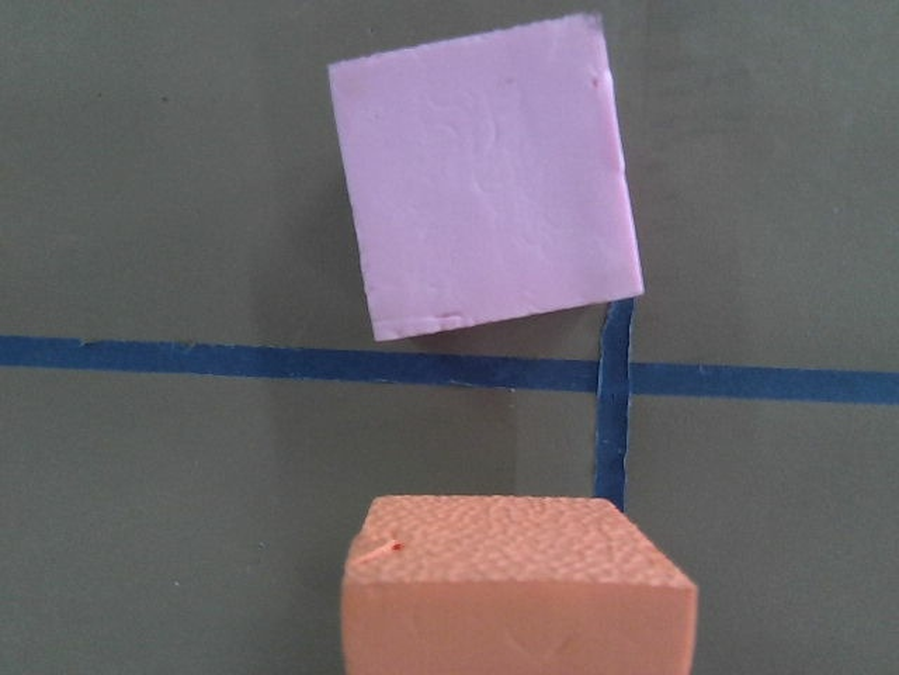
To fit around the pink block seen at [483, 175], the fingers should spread fifty-four millimetres.
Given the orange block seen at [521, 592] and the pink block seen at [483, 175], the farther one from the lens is the pink block.
